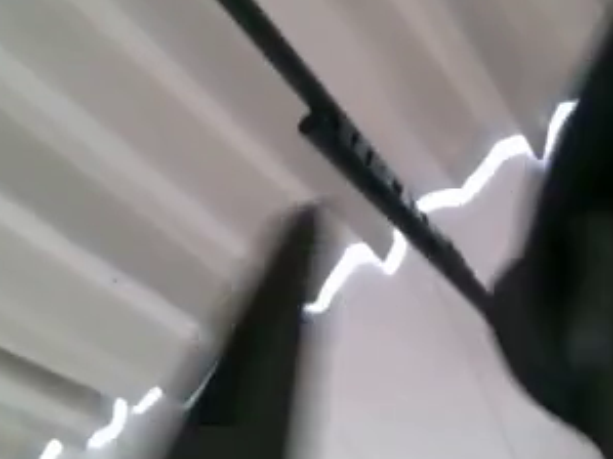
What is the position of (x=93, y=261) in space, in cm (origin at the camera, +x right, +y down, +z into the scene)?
(-41.3, 6.3, 137.6)

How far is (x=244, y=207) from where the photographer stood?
1.401 metres

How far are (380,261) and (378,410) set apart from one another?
1.045 ft

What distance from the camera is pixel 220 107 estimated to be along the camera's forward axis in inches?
48.74

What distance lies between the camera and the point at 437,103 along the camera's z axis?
1.358m

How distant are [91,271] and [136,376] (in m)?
0.357

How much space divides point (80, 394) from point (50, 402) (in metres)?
0.066

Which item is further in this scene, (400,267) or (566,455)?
(400,267)

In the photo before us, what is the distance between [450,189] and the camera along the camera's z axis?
1.413 metres

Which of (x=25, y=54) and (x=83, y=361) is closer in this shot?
(x=25, y=54)

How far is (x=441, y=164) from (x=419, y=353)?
0.442 m

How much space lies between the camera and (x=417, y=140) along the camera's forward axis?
4.606 ft

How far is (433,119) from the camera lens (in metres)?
1.383

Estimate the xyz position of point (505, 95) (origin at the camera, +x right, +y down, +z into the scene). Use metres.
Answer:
(0.426, -0.287, 1.390)

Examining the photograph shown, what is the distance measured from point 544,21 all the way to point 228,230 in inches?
30.40

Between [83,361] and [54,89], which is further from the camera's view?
[83,361]

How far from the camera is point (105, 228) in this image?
4.384 feet

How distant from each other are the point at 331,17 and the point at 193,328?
2.569 ft

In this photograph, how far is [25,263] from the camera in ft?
4.381

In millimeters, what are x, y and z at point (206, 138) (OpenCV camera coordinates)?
(-180, -169, 1272)

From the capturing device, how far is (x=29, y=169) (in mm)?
1210
